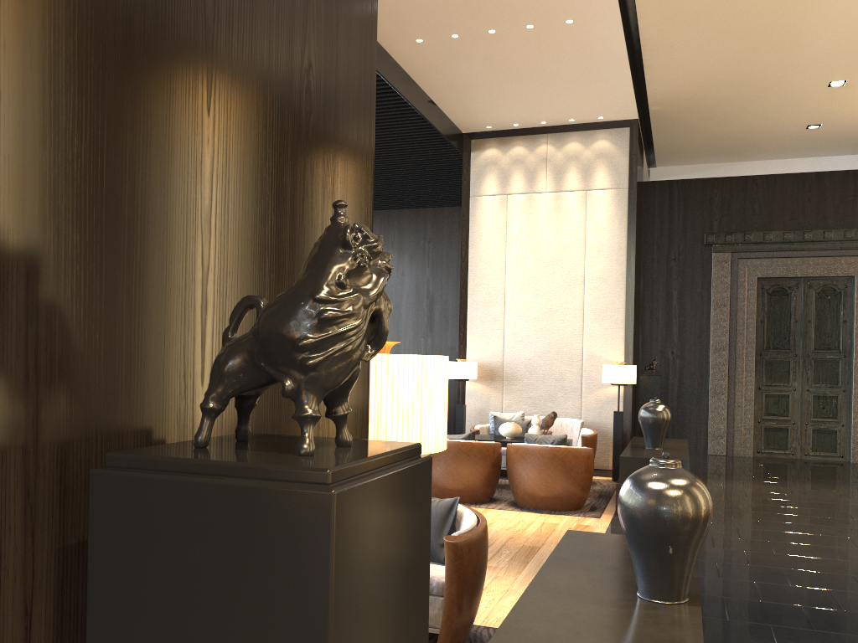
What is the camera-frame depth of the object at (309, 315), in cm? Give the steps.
Opposite edges: (344, 202), (195, 447)
Real size parallel to the image plane ≈ 27.7 cm
Apparent size = √((344 - 195)² + (447 - 202)²) = 287 px
Focal length ≈ 740 px
Depth = focal length × real size / apparent size = 740 × 27.7 / 287 = 71.4 cm
